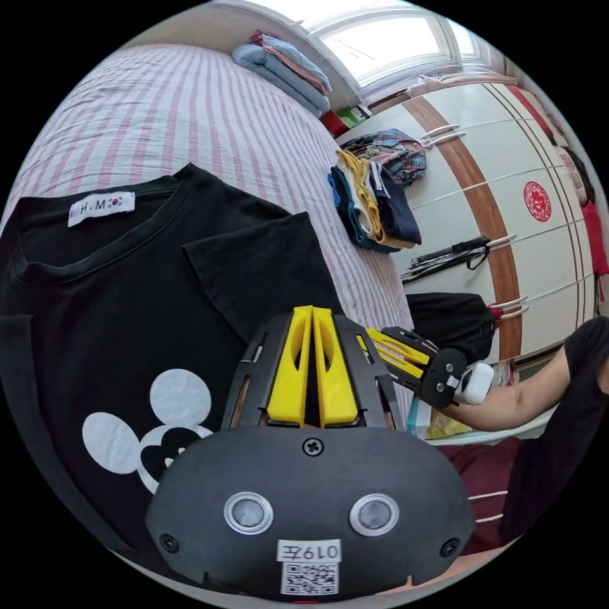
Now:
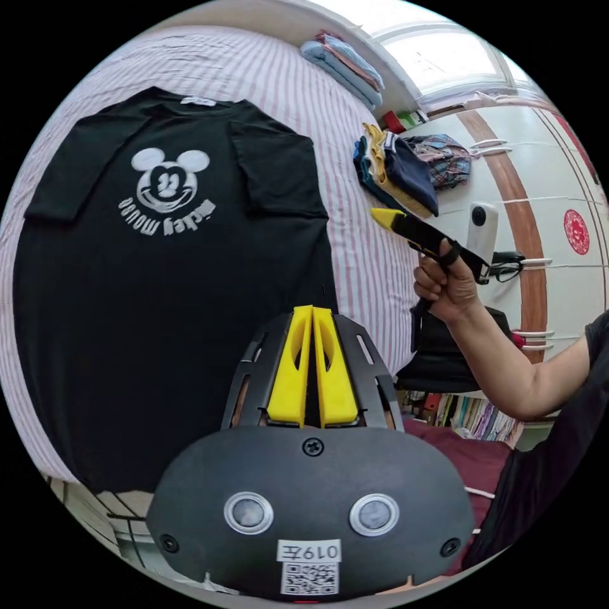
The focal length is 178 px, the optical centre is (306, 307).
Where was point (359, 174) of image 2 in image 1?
[349, 232]
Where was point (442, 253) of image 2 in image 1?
moved
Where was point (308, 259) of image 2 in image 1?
hidden
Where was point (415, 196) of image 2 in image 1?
[407, 239]
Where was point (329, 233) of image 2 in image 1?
hidden
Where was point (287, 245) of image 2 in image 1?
hidden
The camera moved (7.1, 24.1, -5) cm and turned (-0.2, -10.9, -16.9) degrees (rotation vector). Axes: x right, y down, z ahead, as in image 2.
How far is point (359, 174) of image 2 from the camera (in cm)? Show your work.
Match in image 1: (349, 232)
Lens distortion: too large to triangulate
Depth by eye ≈ 41.4 cm
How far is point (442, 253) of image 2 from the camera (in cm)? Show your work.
Match in image 1: it moved, so can't triangulate
Depth by eye ≈ 16.9 cm
